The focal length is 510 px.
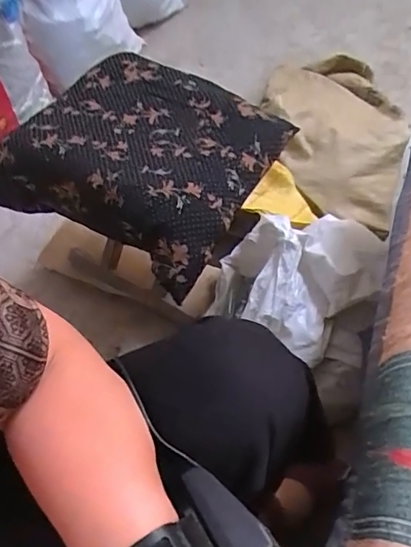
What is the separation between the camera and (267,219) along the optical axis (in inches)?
29.89

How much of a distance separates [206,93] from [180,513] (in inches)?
25.08

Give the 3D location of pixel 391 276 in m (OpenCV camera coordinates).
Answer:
(0.175, 0.003, 0.475)

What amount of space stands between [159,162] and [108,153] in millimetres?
75

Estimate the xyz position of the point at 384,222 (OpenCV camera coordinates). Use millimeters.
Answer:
(369, -106, 1043)

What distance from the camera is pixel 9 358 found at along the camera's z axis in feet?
1.04

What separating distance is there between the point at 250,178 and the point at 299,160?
14.62 inches

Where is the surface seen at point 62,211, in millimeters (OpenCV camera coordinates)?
(-213, -93, 766)

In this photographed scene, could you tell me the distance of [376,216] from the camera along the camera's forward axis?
1.04 meters

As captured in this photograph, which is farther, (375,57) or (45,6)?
(375,57)

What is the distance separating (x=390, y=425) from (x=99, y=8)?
1.07 metres

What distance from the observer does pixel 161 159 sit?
2.356 feet

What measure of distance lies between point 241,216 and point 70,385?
66.7 centimetres

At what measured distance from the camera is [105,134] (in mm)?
754

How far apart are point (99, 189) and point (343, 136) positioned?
0.59 meters

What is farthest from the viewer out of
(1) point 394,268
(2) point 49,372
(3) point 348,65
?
(3) point 348,65

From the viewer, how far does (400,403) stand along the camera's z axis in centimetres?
36.5

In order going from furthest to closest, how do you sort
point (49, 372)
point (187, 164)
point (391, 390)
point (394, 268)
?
point (187, 164) → point (394, 268) → point (391, 390) → point (49, 372)

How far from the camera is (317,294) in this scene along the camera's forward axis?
2.518 feet

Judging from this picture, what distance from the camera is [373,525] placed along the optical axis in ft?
1.07

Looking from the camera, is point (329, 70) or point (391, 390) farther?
point (329, 70)

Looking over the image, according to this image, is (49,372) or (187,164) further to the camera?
(187,164)

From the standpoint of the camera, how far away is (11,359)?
0.32 meters
